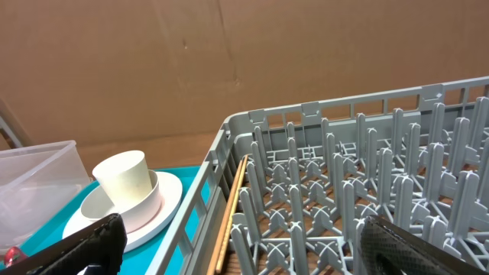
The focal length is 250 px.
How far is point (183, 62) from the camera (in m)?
0.598
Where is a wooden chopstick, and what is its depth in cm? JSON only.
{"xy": [228, 210], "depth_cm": 33.6}
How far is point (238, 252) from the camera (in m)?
0.231
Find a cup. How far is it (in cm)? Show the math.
Position in the image: (121, 174)
Edges: (105, 192), (146, 165)
Size in the image = sqrt((146 - 105)**2 + (192 - 165)**2) = 49 px
Actual size ~ 7.0 cm
Depth = focal length * actual size / size in the image = 250 * 7.0 / 49 = 35.7 cm
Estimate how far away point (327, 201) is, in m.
0.330
